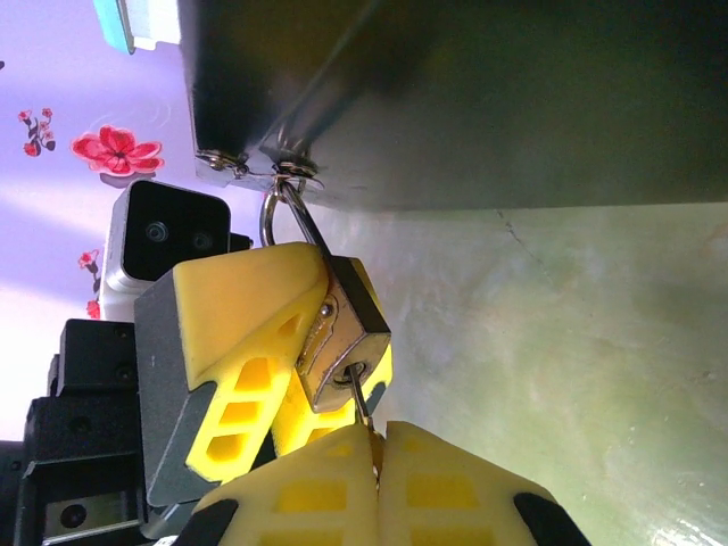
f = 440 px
Estimate the distance that separates the spot at pixel <180, 371> and the spot at pixel <79, 462>.
(A) 247 millimetres
(B) 117 millimetres
(C) 56 millimetres
(D) 26 millimetres
Answer: C
Report the depth value at the spot at pixel <398, 424>.
(A) 89 millimetres
(B) 42 millimetres
(C) 10 millimetres
(D) 20 millimetres
Answer: A
is the spot at pixel <142, 242> nearer to camera compared to the spot at pixel <79, 462>
(A) No
(B) Yes
Answer: A
How far back from the lens is the spot at pixel <638, 312>?
(A) 218 millimetres
(B) 100 millimetres
(C) 46 millimetres
(D) 475 millimetres
Answer: B
How far is the spot at pixel <679, 497> from where the picture was taken?
(A) 46 millimetres
(B) 88 millimetres
Answer: B
Looking at this photo, what's the depth of the spot at pixel <180, 371>?
(A) 614 millimetres
(B) 182 millimetres
(C) 334 millimetres
(D) 99 millimetres
Answer: D
